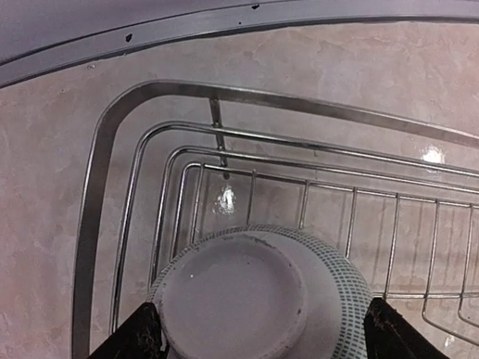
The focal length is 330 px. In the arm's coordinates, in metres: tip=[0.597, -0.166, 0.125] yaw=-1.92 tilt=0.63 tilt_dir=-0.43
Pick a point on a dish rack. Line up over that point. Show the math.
Dish rack: pixel (446, 240)
Spot straight below the gripper: (262, 317)
Error right in the image: about 0.143 m
Error up in the image: about 0.005 m
Image right, in the arm's axes = (cos(yaw), sin(yaw)) = (cos(-1.92), sin(-1.92)) = (-0.342, -0.940)
Image up, in the arm's axes = (-sin(yaw), cos(yaw)) = (0.940, -0.342)
Move = error right * image right + error up * image up = 0.143 * (-0.342, -0.940) + 0.005 * (0.940, -0.342) = (-0.044, -0.136) m
Target = tip + move = (0.597, -0.166) + (-0.044, -0.136) = (0.553, -0.302) m
Length of the move = sqrt((-0.044)^2 + (-0.136)^2) = 0.143 m
Lined up before moving (within 0.02 m)? 0.143 >= 0.02, so no
